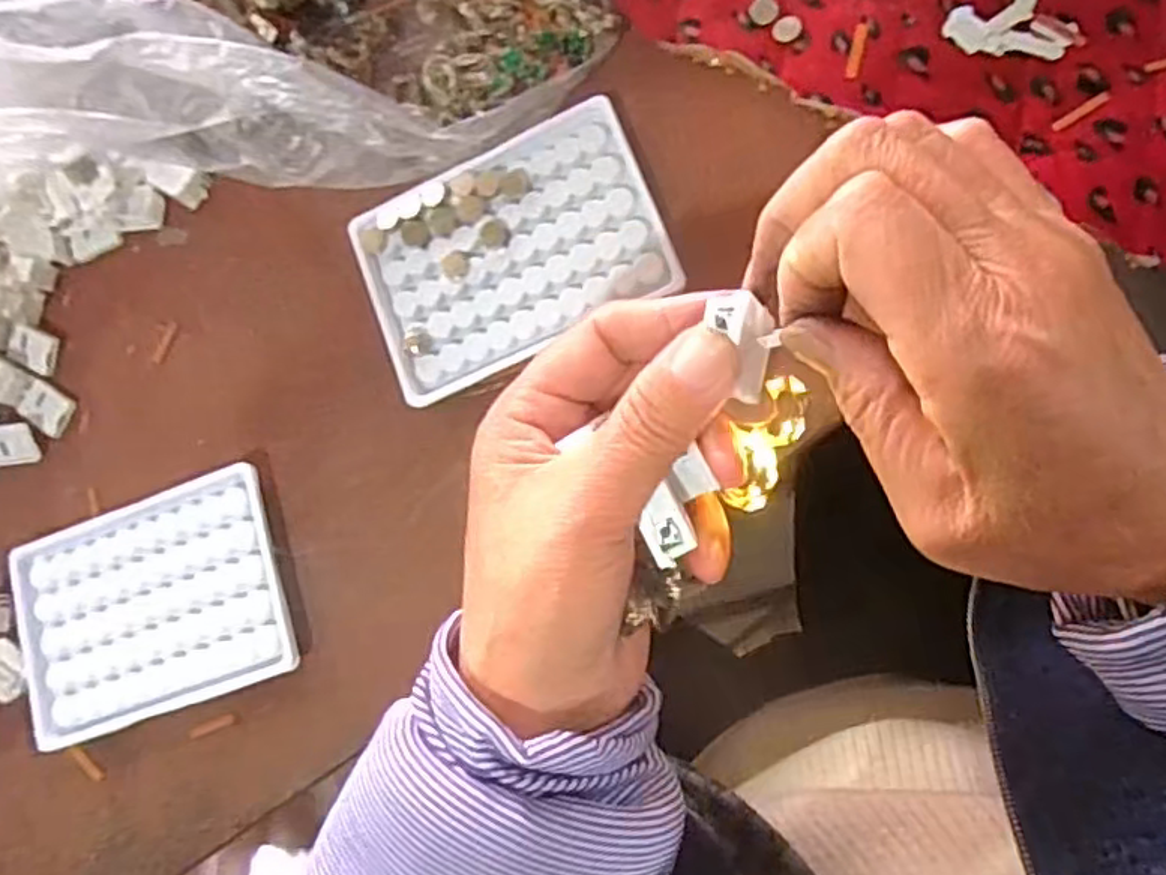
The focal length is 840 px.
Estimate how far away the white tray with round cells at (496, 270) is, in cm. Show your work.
Edges: (374, 313), (649, 187)
True size ≈ 13.3 cm
Size in pixels = √((649 - 374)² + (313 - 187)²) = 302 px
Depth = focal length × true size / size in pixels = 840 × 13.3 / 302 = 37.0 cm
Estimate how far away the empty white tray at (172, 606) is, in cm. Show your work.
Edges: (20, 650), (276, 563)
True size ≈ 12.1 cm
Size in pixels = √((276 - 20)² + (650 - 563)²) = 270 px
Depth = focal length × true size / size in pixels = 840 × 12.1 / 270 = 37.6 cm
